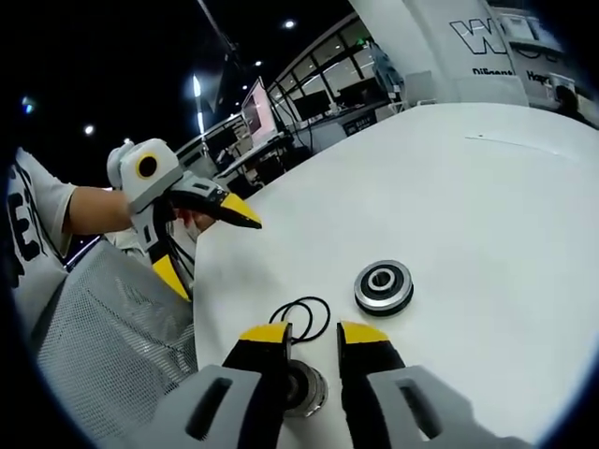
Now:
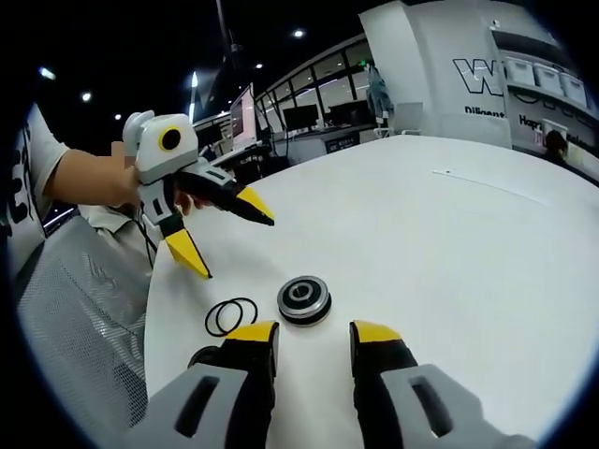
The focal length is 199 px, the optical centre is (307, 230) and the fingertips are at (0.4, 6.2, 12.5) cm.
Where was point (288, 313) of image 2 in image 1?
[368, 306]
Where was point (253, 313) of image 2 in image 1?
[324, 312]
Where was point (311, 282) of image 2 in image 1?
[391, 267]
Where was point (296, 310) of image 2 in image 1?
[377, 301]
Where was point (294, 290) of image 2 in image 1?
[373, 278]
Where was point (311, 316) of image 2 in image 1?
[395, 306]
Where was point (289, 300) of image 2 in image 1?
[369, 290]
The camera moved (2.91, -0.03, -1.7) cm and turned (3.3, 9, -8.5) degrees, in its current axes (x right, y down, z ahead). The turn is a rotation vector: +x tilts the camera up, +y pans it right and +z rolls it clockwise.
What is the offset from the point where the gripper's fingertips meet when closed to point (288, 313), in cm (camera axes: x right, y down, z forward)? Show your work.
In image 1: (368, 306)
Lens distortion: too large to triangulate
Depth ~ 14.1 cm
Right of the camera ~ -1.4 cm
Down from the camera ~ 6.3 cm
Offset = (right, down, depth) - fingertips = (-1.4, 6.3, 14.1) - (0.4, 6.2, 12.5) = (-1.8, 0.1, 1.6) cm
Between the fingers? no
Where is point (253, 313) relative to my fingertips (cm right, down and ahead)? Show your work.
In image 1: (324, 312)
Lens distortion: too large to triangulate
Depth ~ 16.6 cm
Right of the camera ~ -5.0 cm
Down from the camera ~ 7.7 cm
Offset = (right, down, depth) - fingertips = (-5.0, 7.7, 16.6) - (0.4, 6.2, 12.5) = (-5.4, 1.5, 4.1) cm
Between the fingers? no
